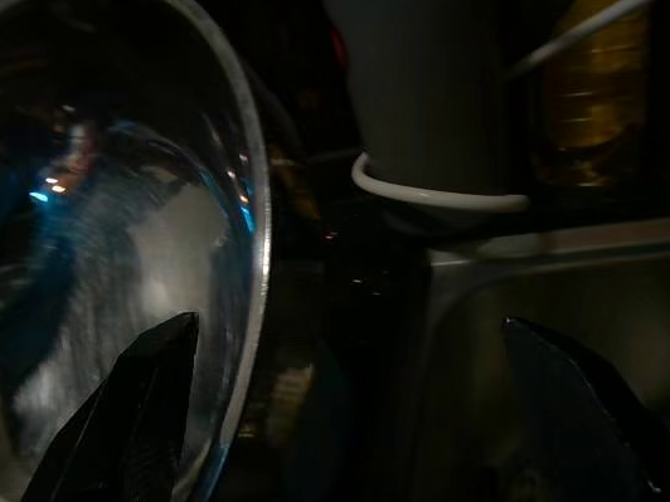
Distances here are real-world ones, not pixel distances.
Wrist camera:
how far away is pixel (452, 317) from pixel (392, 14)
8.3in
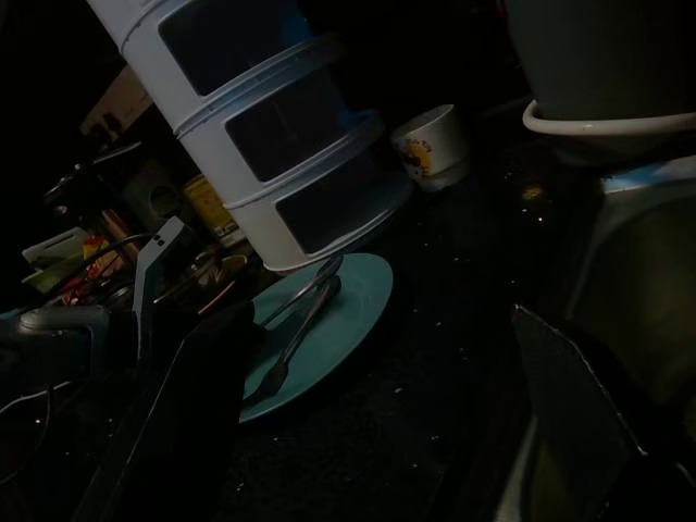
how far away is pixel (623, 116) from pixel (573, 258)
5.0in
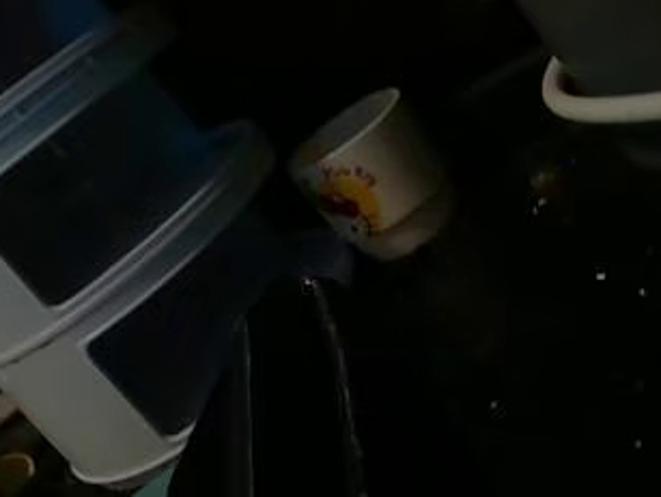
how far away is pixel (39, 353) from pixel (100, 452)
2.9in
